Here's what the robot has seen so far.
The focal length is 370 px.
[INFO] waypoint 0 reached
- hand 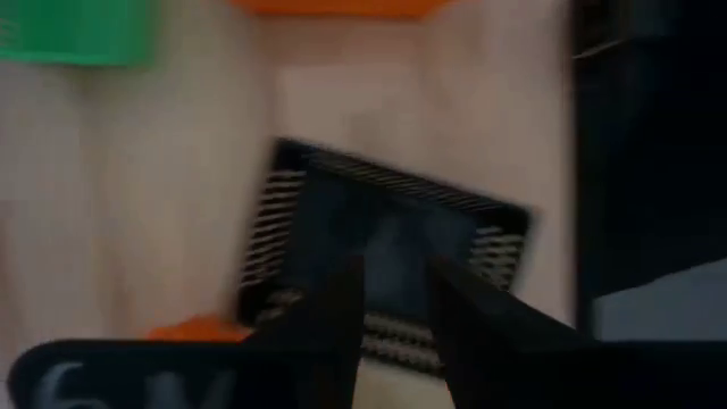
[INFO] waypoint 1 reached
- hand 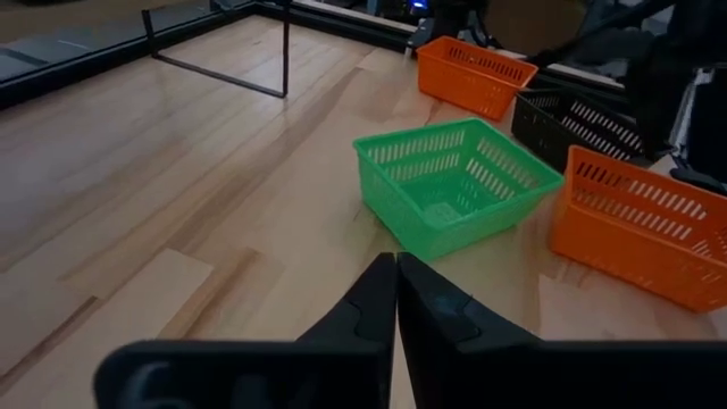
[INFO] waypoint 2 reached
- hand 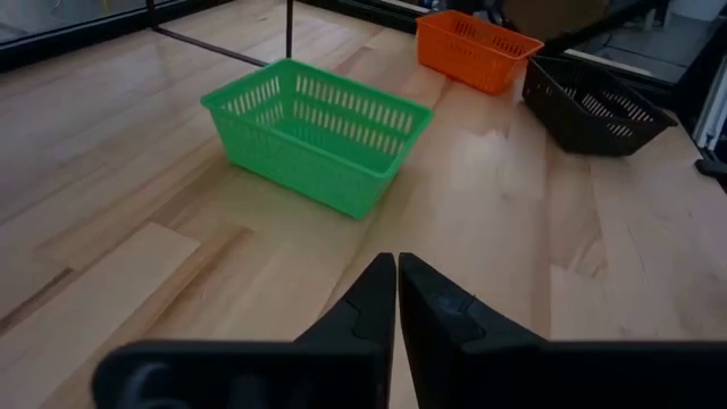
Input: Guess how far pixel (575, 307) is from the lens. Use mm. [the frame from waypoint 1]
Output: Around 292 mm.
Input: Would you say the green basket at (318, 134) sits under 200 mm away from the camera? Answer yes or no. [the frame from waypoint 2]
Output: No.
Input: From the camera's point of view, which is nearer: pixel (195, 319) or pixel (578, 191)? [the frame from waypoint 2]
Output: Pixel (195, 319).
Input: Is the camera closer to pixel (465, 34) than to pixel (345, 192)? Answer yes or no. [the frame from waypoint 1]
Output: No.
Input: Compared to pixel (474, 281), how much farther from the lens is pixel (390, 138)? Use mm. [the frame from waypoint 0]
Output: Around 168 mm.
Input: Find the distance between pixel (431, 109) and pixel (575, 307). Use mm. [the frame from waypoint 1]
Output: Around 323 mm.
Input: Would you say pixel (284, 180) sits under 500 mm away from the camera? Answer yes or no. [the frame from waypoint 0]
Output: Yes.
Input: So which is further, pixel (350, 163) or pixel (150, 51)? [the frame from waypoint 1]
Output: Pixel (150, 51).
